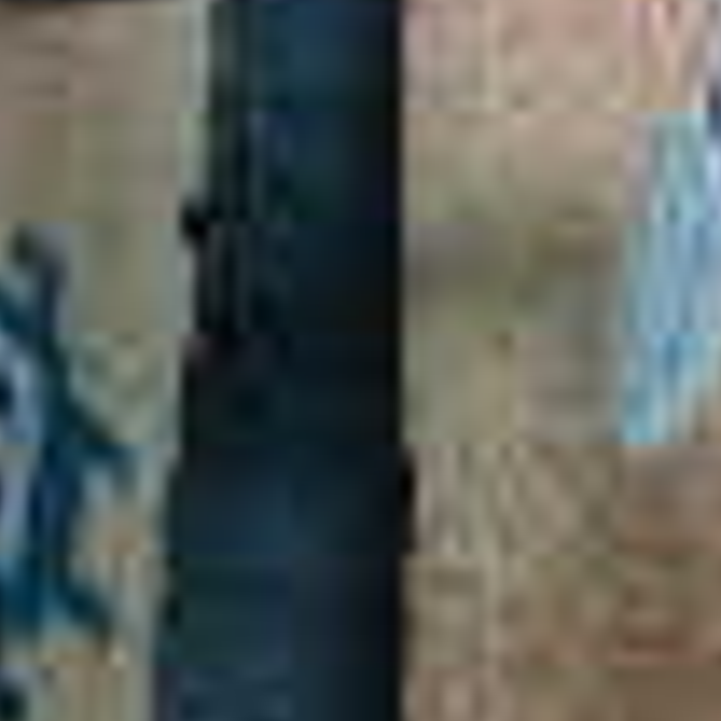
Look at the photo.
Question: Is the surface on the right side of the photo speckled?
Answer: Yes, the surface on the right side is speckled.

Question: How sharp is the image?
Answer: Blurry and low resolution.

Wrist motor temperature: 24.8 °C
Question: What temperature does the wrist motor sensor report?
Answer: The wrist motor sensor reports 24.8 °C.

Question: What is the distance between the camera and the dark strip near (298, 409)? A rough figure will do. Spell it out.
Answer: Nineteen centimetres

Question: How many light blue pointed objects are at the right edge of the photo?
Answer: There is one light blue pointed object at the right edge.

